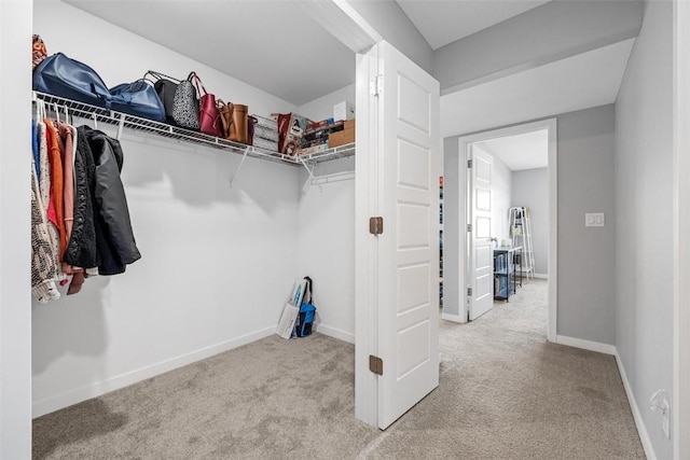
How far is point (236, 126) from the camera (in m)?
2.309
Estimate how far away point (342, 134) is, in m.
2.526
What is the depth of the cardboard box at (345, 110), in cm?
265.0
